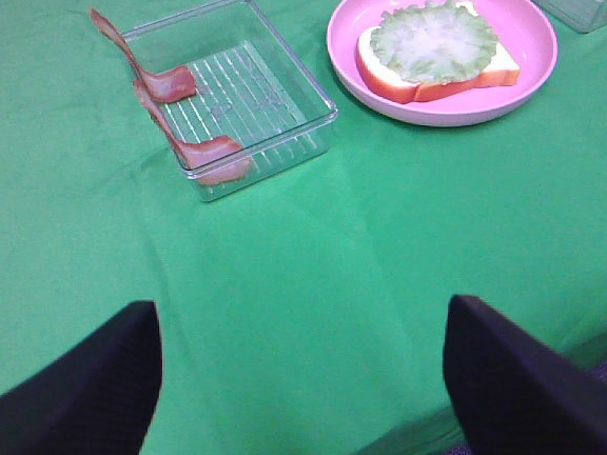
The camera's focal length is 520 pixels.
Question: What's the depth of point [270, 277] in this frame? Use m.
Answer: It's roughly 0.390 metres from the lens.

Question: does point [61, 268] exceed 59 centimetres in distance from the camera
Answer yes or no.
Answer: no

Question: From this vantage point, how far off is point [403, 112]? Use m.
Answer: I'd estimate 0.445 metres.

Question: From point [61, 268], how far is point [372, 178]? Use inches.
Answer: They're about 10.1 inches apart.

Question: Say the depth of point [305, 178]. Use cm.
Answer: Estimated at 43.8 centimetres.

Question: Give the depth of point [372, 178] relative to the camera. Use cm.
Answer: Approximately 43.5 centimetres.

